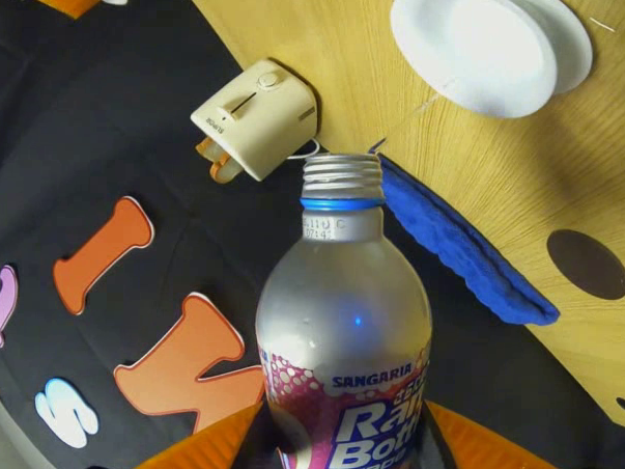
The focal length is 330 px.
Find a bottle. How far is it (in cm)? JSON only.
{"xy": [341, 310], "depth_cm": 8.7}
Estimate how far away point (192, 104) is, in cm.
56.6
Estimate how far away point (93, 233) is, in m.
0.56
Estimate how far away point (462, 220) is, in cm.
41.2
